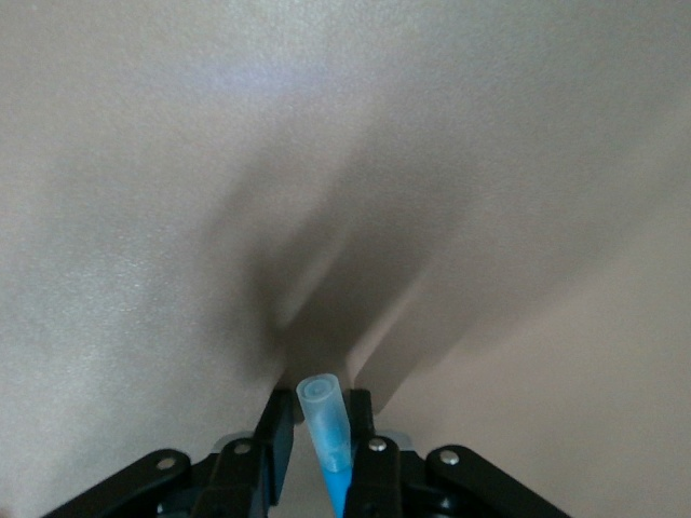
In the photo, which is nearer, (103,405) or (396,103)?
(396,103)

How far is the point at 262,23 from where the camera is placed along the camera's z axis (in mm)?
113

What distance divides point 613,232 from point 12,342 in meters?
0.208

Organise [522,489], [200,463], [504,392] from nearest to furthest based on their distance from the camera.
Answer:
[522,489] < [200,463] < [504,392]

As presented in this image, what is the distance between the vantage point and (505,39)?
0.397 ft

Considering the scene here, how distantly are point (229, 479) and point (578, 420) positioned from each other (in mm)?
149

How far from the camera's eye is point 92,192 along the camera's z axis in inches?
4.85

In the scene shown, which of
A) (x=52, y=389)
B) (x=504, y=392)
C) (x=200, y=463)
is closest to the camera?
(x=200, y=463)

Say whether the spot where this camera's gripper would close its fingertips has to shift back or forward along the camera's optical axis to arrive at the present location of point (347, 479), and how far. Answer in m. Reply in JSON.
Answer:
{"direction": "back", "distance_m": 0.020}

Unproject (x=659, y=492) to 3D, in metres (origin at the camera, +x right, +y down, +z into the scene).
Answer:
(0.149, 0.111, 0.198)

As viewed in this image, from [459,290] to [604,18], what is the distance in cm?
9.3

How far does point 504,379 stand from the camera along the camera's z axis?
0.164m

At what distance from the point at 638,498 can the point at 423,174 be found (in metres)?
0.194

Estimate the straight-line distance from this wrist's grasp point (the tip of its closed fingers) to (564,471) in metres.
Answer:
0.116

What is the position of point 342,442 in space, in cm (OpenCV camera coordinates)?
(-0.2, 6.2, 14.1)

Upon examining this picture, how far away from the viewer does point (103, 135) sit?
118mm

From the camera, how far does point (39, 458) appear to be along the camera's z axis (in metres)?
0.153

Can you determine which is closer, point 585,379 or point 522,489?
point 522,489

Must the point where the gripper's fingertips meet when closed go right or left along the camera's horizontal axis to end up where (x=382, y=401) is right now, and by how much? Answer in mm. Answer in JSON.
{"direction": "right", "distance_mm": 24}

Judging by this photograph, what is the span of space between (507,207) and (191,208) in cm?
10.2

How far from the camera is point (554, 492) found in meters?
0.190

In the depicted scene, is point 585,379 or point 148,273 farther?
point 585,379

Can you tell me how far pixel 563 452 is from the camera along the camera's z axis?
182 millimetres

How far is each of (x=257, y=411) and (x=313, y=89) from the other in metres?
0.115

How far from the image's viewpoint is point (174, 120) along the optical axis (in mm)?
119

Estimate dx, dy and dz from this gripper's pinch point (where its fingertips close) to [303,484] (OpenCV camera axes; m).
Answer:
(-0.007, 0.033, 0.008)

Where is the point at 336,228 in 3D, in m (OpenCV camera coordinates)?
(-0.004, -0.010, 0.135)
